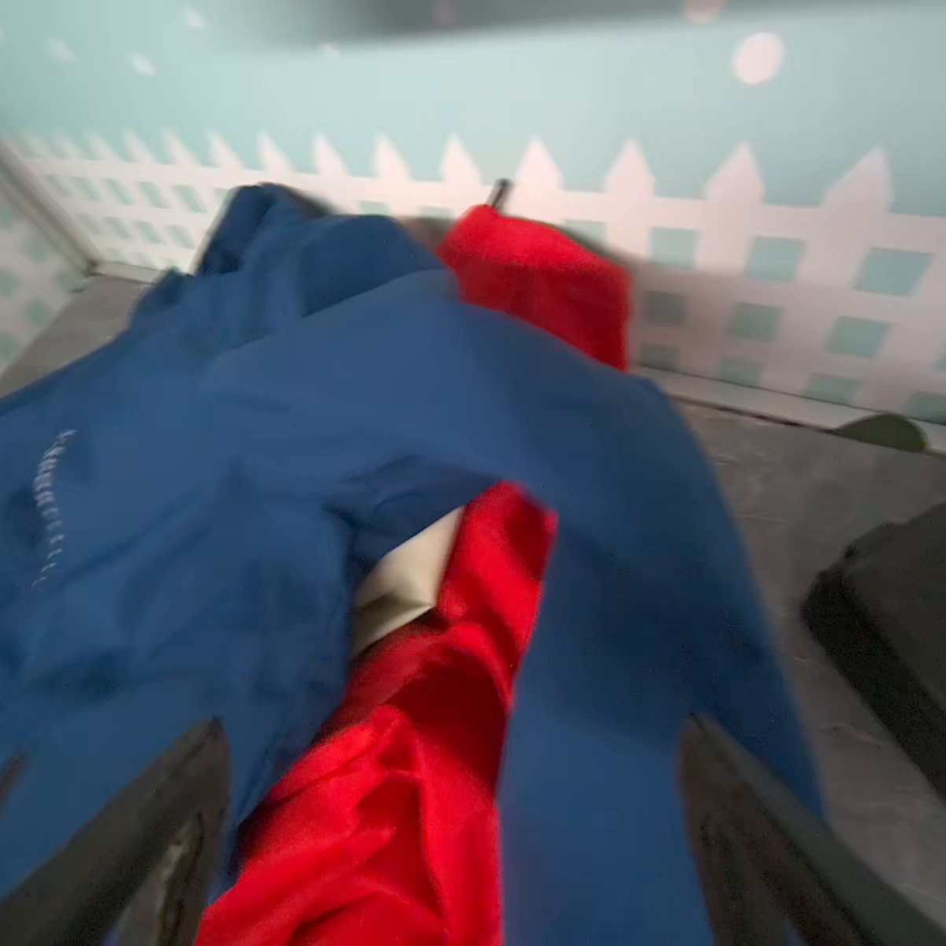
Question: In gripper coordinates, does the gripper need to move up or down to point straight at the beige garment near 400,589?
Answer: down

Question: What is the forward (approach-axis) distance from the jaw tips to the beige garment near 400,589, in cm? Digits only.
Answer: 15.7

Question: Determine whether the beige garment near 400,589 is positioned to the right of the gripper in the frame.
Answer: No.

